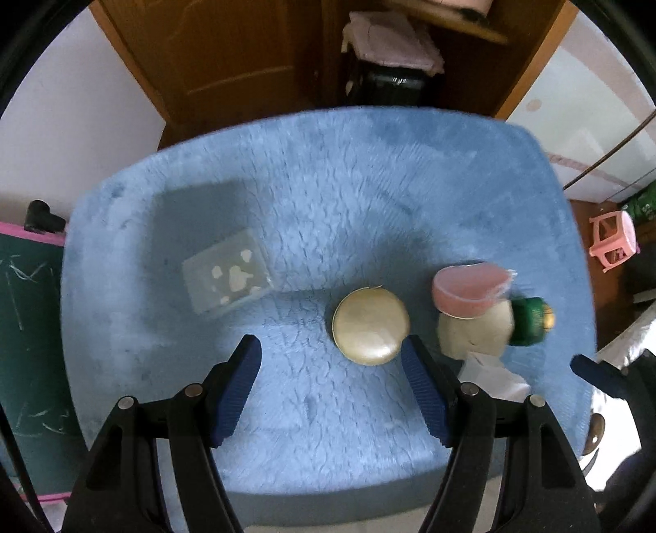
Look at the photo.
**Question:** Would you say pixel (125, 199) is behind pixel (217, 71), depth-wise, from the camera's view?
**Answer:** No

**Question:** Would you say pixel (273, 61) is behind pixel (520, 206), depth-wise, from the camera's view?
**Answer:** Yes

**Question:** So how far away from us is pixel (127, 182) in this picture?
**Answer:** About 19.9 cm

